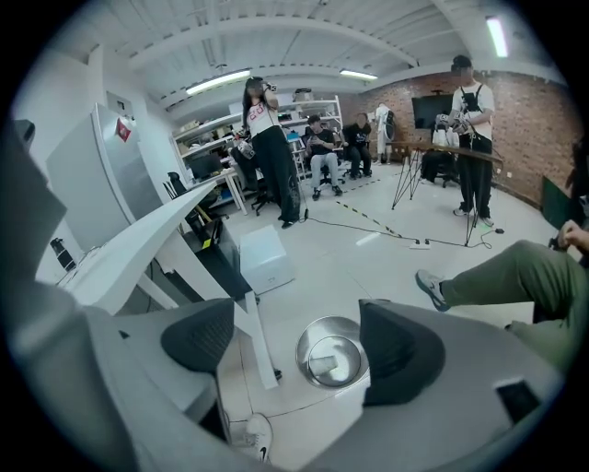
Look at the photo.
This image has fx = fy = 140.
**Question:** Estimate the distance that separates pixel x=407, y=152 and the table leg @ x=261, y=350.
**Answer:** ~504.2 cm

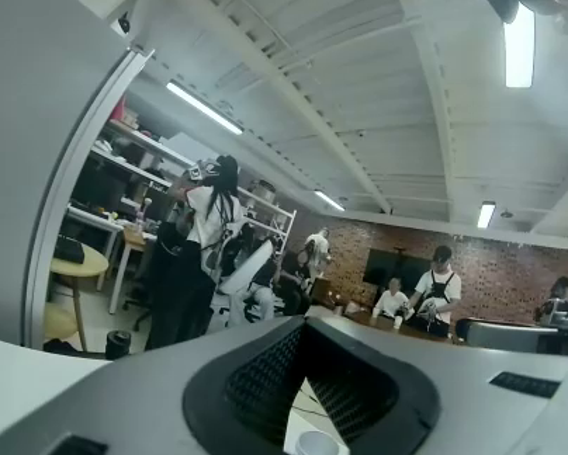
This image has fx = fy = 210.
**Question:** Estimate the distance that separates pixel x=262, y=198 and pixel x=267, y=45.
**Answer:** ~266.3 cm

